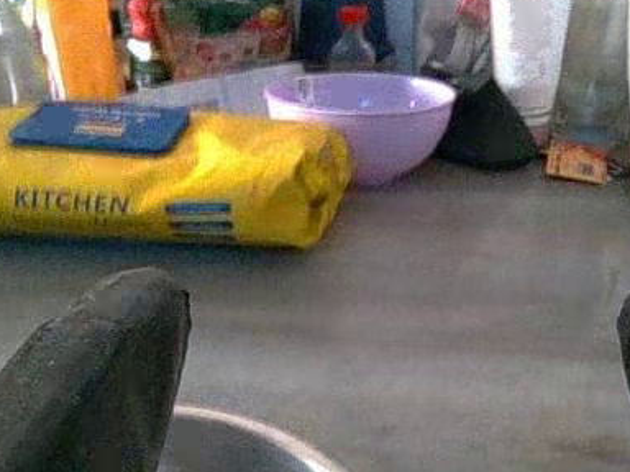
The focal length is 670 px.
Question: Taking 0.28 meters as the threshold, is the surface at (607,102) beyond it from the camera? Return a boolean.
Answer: True

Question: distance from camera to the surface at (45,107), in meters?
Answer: Around 0.420 meters.

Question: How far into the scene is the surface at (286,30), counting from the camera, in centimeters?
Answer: Approximately 57.7 centimeters.

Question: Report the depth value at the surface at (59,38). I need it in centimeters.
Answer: It's roughly 50.5 centimeters from the lens.

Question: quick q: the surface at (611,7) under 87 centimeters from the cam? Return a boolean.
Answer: True

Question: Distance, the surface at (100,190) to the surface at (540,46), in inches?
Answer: Close to 14.4 inches.

